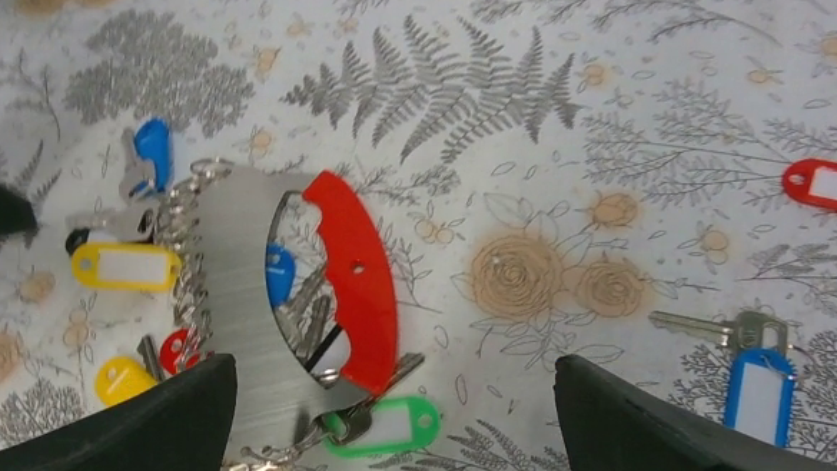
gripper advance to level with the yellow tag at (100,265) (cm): 10
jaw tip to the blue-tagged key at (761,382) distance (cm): 16
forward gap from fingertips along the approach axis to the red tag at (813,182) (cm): 12
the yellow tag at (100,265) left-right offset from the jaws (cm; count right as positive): -14
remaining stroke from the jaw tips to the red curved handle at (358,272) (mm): 93
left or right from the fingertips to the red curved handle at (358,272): left
